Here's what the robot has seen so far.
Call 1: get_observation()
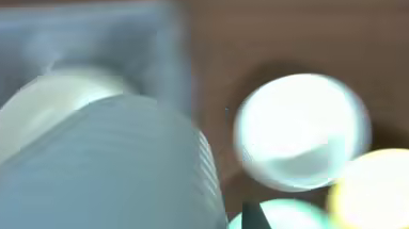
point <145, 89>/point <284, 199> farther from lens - point <145, 89>
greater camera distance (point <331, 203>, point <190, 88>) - point <190, 88>
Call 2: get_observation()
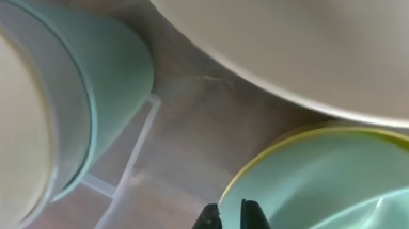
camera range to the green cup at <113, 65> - 143 mm
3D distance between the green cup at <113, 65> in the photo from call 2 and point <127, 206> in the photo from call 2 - 128 mm
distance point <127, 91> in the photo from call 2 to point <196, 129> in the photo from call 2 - 67 mm
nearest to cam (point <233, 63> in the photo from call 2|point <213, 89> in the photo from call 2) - point <233, 63> in the photo from call 2
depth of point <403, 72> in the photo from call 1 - 387 mm
